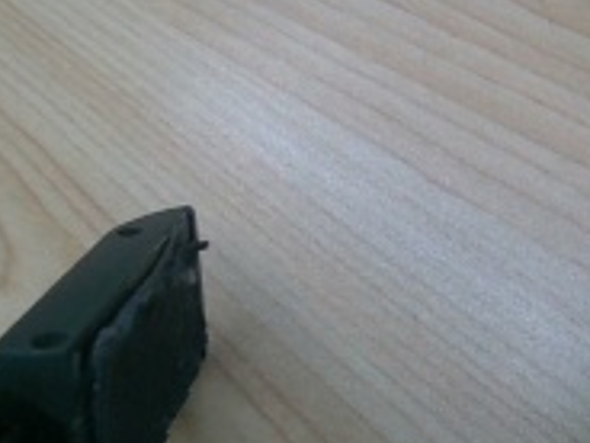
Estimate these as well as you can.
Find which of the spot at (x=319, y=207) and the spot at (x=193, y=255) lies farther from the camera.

the spot at (x=319, y=207)

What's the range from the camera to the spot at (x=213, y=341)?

11.0 cm

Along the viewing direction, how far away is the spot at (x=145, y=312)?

7.4 cm

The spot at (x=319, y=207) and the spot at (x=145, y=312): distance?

5.0 cm

